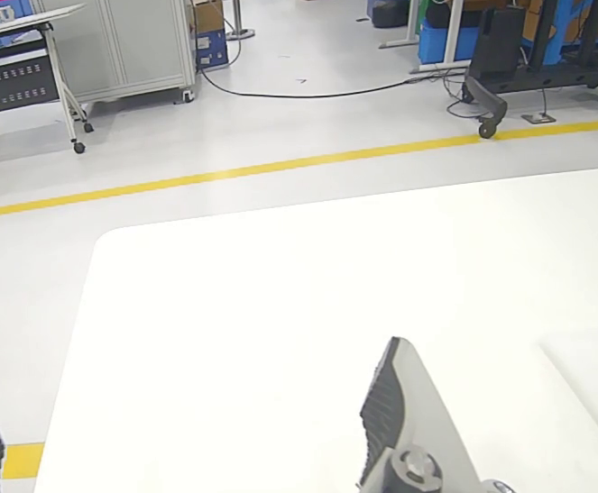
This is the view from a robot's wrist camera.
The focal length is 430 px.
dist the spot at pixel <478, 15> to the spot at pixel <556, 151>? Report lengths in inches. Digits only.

52.6

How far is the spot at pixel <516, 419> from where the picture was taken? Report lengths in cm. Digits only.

32.5

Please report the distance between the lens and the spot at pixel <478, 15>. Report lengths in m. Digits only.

3.106

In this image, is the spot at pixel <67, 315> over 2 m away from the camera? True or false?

false

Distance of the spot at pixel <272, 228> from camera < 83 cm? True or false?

true

